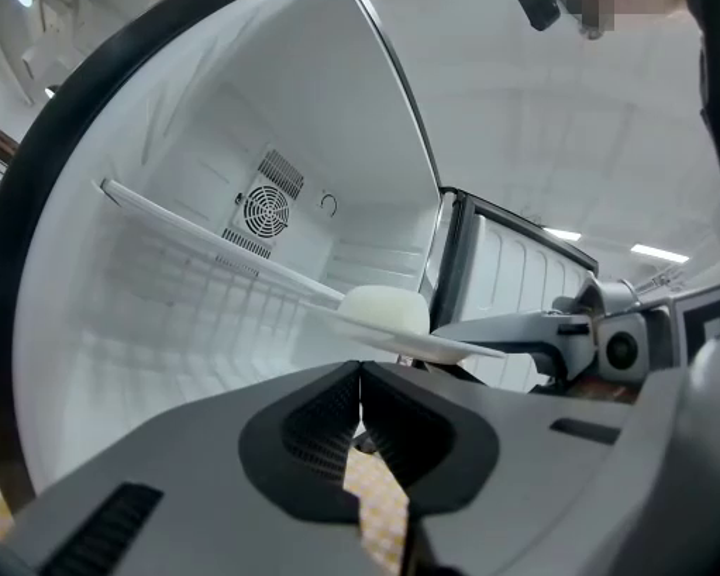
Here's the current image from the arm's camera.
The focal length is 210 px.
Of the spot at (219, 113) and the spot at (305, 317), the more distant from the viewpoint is the spot at (305, 317).
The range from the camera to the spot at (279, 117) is 10 inches.
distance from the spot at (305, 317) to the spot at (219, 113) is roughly 15 inches
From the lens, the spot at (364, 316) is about 6 inches away.
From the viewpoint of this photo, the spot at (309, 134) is 11 inches away.
